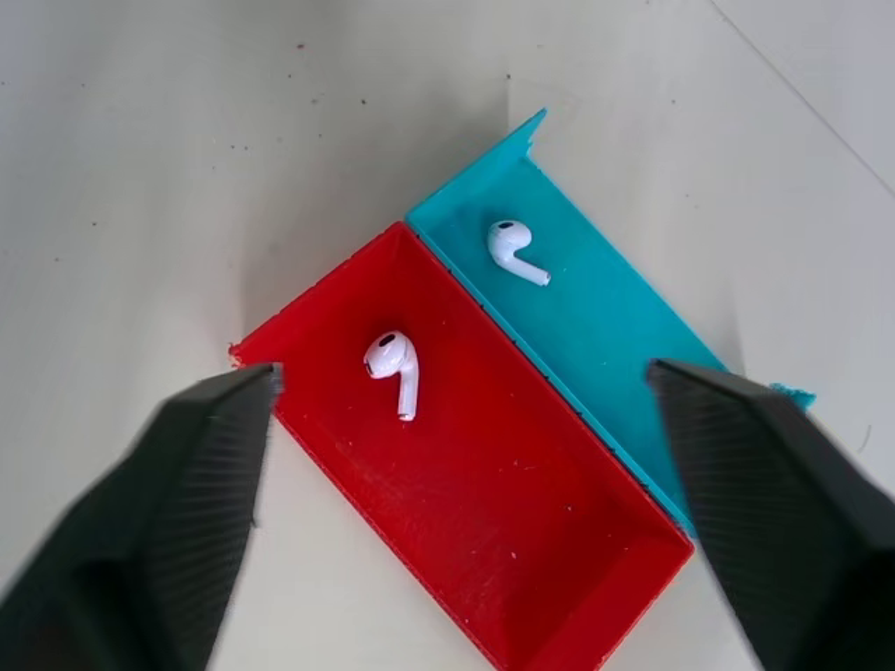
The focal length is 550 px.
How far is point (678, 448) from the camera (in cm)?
9.2
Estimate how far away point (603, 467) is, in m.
0.238
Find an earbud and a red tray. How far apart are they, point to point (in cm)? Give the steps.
Earbud: pixel (508, 236), depth ≈ 26.0 cm
Red tray: pixel (495, 495), depth ≈ 24.8 cm
Offset across the image ≈ 11.9 cm
Depth offset = 26.0 − 24.8 = 1.2 cm
Total distance = √(offset across the image² + depth offset²) = √(11.9² + 1.2²) = 12.0 cm
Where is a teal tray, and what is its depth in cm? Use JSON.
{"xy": [592, 329], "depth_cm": 27.1}
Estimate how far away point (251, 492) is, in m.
0.086
